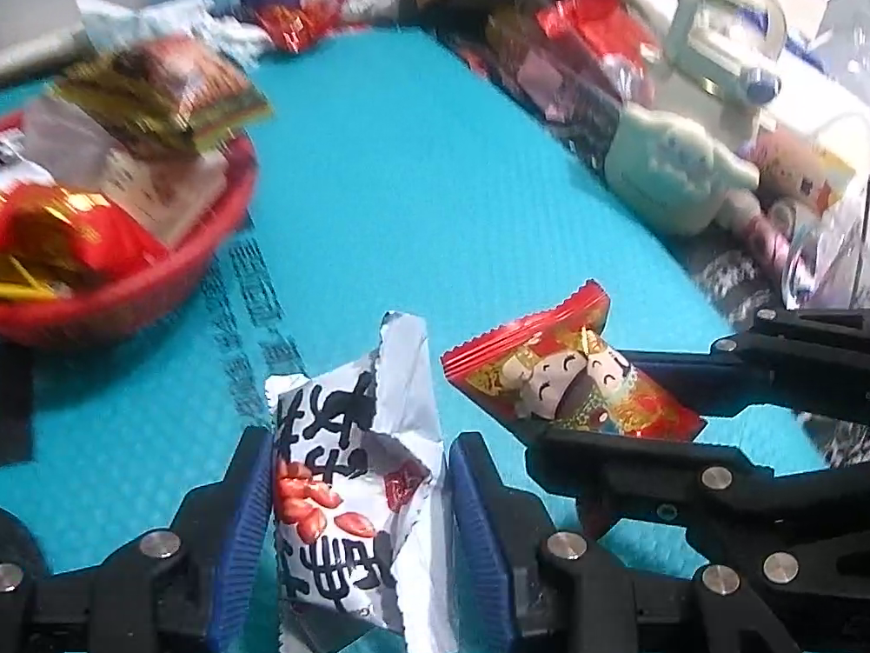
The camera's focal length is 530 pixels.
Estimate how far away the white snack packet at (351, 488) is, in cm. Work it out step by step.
Real size ≈ 3.6 cm
Endpoints: (274, 492), (445, 485)
Apparent size = √((445 - 274)² + (492 - 485)²) = 171 px
Distance = focal length × real size / apparent size = 530 × 3.6 / 171 = 11.2 cm
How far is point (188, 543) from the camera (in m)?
0.079
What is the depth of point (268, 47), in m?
0.431
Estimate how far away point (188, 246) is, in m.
0.194
